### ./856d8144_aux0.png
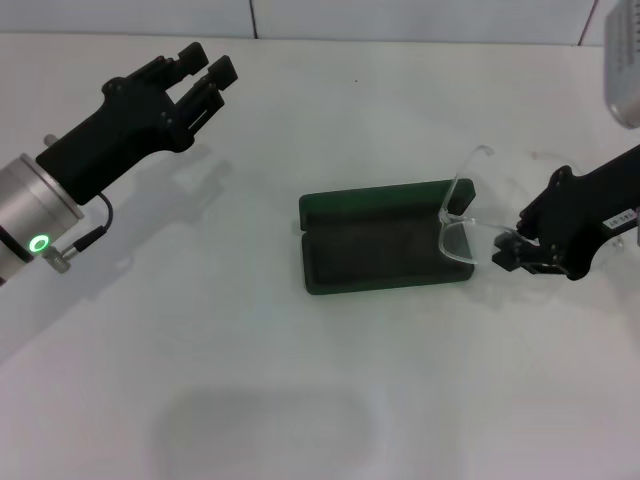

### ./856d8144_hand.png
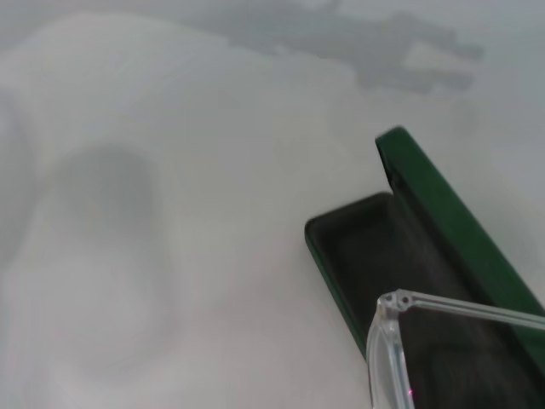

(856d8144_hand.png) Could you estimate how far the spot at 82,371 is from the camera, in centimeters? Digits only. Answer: 30.1
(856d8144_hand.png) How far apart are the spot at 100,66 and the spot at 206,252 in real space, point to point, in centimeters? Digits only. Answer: 20.7
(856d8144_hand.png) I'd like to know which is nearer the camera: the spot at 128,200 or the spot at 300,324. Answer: spot at 300,324
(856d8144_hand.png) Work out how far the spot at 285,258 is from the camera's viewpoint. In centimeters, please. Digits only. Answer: 33.4
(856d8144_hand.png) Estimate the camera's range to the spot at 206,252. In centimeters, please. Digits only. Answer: 34.0
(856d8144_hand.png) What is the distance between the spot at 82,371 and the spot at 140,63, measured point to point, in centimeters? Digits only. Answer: 25.6
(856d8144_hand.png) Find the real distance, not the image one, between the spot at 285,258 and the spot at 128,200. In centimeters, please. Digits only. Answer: 12.1
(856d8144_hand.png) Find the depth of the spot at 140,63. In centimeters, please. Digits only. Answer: 43.8
